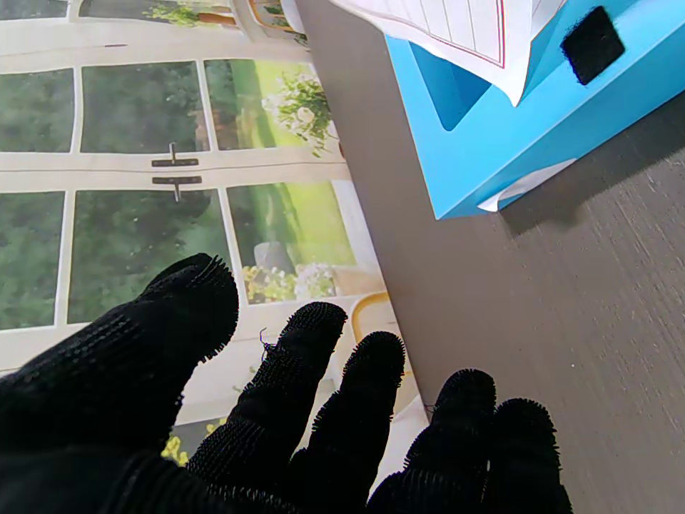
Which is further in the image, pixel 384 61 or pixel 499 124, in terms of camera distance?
pixel 384 61

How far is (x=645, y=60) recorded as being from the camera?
0.571 ft

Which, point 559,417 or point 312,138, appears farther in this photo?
point 312,138

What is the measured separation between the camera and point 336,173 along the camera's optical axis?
2.100 feet

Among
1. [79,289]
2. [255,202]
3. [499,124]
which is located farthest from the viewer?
[255,202]

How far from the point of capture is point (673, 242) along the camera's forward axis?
0.728 ft

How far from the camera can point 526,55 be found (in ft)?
0.678

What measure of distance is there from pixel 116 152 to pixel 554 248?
549 mm

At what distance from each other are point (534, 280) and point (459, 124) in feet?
0.426

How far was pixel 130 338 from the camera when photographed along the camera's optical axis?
0.202 feet

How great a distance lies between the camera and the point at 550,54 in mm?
208

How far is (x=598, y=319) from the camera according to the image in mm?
266

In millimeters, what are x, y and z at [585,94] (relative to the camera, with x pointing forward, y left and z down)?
(194, -109, -73)

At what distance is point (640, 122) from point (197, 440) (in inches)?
17.31

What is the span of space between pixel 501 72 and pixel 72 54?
677 mm

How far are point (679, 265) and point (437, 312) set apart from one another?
0.794 ft

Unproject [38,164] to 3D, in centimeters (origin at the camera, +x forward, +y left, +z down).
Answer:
(48.2, 40.9, -12.5)

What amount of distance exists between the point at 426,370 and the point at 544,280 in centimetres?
22.2

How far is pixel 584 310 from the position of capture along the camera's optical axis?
0.274 m

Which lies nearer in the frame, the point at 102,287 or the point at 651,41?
the point at 651,41

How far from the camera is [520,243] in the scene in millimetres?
321

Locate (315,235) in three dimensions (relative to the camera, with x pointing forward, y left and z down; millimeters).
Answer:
(569, 41, -30)

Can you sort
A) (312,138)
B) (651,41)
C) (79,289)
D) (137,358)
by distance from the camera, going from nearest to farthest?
1. (137,358)
2. (651,41)
3. (79,289)
4. (312,138)
